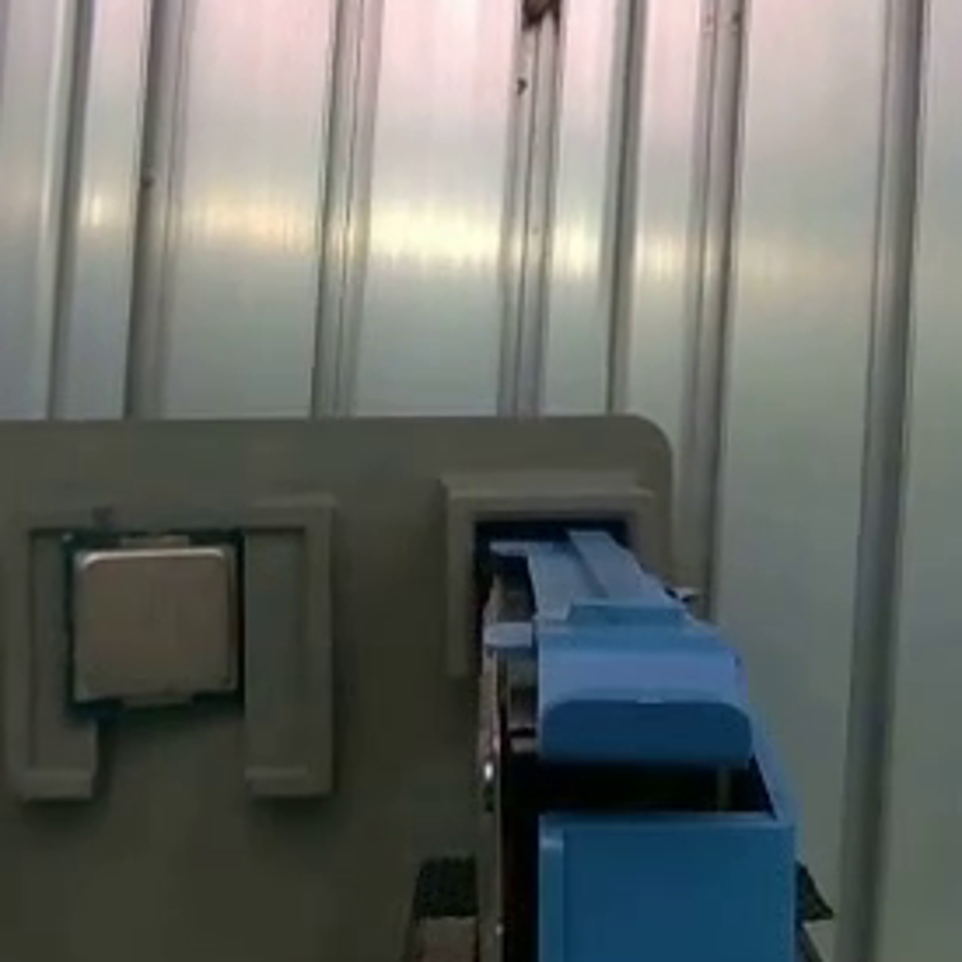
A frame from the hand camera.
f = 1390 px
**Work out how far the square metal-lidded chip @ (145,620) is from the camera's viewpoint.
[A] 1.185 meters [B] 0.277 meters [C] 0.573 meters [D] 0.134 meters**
[B]

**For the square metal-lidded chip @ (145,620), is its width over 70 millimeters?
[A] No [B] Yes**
[A]

